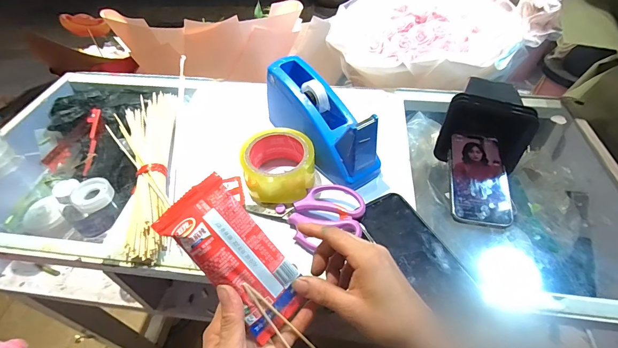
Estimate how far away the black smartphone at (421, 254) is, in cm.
37.4
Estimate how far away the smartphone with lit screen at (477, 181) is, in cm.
43.5
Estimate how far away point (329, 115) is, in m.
0.44
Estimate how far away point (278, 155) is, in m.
0.42
